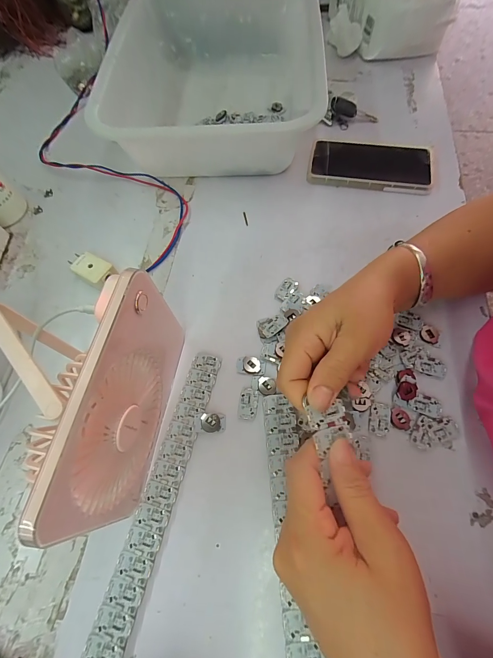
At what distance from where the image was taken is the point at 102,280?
35.5 cm

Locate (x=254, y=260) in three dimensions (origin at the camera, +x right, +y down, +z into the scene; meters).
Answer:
(0.010, -0.087, 0.372)

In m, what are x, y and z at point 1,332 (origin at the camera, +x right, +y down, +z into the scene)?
(-0.161, 0.002, 0.193)

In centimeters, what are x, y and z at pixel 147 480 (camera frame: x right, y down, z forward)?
(-9.0, 13.8, 26.9)

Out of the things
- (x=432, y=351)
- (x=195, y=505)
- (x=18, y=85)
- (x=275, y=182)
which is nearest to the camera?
(x=195, y=505)

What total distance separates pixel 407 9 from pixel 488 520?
66.3cm

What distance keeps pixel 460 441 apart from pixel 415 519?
0.081 metres

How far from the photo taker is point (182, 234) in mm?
395

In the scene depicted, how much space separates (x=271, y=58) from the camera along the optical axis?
0.539 meters

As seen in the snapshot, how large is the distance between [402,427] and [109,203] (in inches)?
18.55

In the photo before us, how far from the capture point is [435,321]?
0.318m

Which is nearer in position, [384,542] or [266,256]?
[384,542]

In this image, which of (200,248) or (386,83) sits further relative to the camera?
(386,83)

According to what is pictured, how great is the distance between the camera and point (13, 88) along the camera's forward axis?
59.8 centimetres

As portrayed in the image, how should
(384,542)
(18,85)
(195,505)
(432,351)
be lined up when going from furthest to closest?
(18,85) → (432,351) → (195,505) → (384,542)

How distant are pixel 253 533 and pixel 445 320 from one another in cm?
28.7

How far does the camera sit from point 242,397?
0.970 ft

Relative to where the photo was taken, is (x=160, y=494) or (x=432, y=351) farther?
(x=432, y=351)

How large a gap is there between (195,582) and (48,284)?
0.365 metres

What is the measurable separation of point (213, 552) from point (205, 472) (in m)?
0.061

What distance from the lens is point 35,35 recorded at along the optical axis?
647mm

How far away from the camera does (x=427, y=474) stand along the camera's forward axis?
26.1 cm

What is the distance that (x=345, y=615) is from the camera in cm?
14.3
